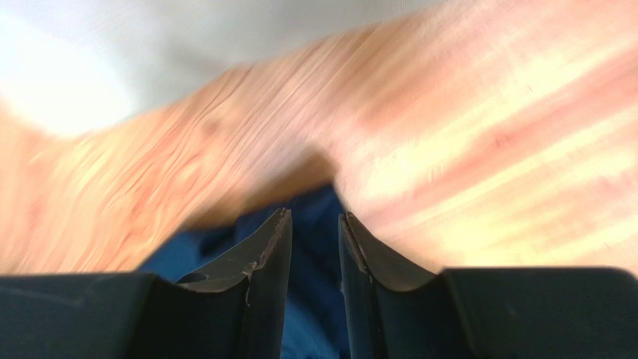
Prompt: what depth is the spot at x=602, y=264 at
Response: The depth is 19.5 cm.

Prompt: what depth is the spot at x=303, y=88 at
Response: The depth is 17.0 cm.

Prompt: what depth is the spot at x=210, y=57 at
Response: The depth is 17.1 cm.

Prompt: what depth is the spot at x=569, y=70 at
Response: The depth is 13.9 cm.

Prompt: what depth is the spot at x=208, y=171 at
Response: The depth is 22.0 cm.

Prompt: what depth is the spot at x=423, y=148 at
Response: The depth is 17.6 cm.

